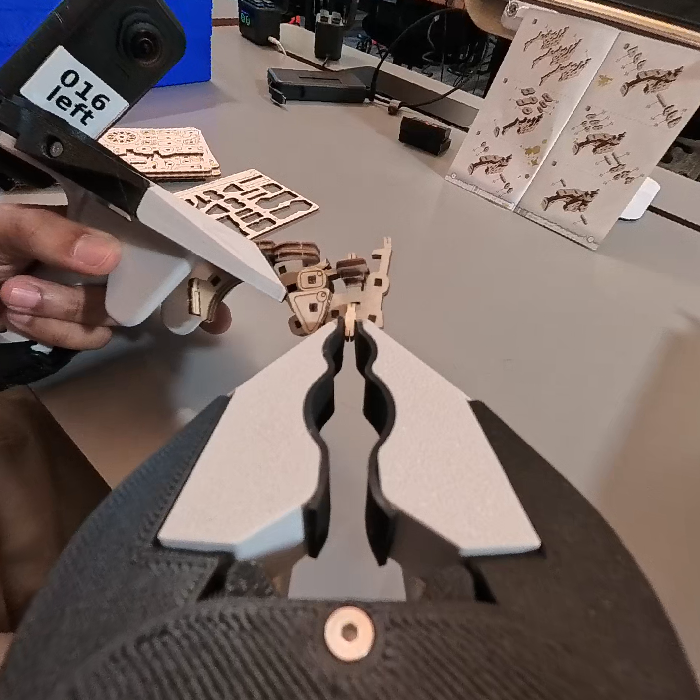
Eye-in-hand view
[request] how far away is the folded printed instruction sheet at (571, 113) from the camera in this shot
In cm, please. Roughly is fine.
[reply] I'd say 38 cm.
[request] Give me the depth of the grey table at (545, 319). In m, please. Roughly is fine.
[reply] Depth: 0.31 m.
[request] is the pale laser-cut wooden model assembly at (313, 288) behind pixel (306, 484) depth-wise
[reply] Yes.
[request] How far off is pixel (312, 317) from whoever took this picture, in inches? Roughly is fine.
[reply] It's about 6 in away.
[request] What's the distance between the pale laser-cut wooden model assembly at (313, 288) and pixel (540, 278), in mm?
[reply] It's about 256 mm.
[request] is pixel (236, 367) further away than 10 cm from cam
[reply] Yes.
